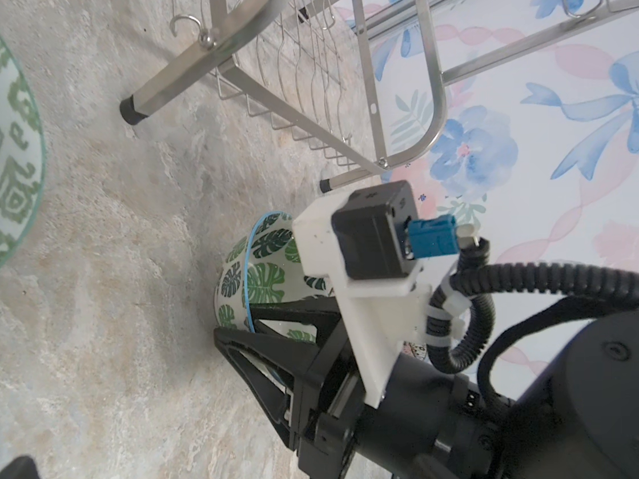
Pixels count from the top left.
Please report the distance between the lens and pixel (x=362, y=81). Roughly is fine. around 78 cm
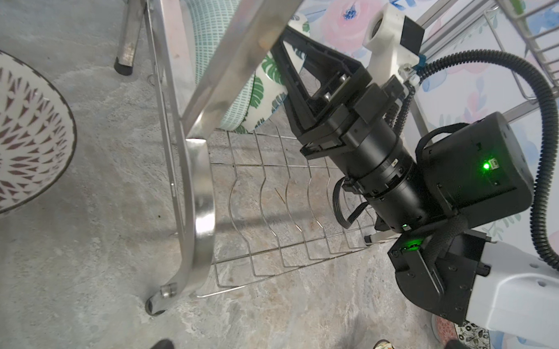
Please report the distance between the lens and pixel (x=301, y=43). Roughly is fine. around 23 cm
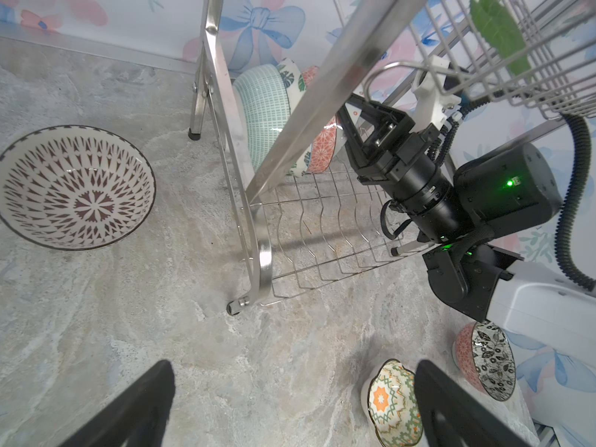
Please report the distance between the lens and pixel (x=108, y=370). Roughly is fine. around 24 cm
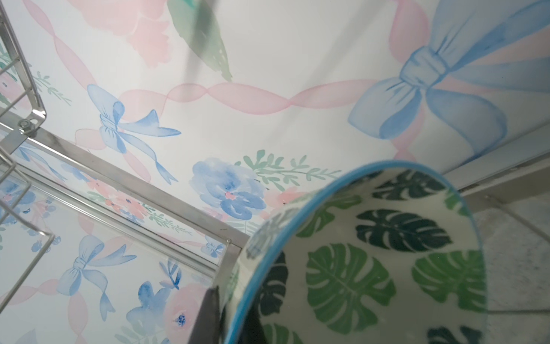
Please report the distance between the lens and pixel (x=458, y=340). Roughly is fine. around 13 cm
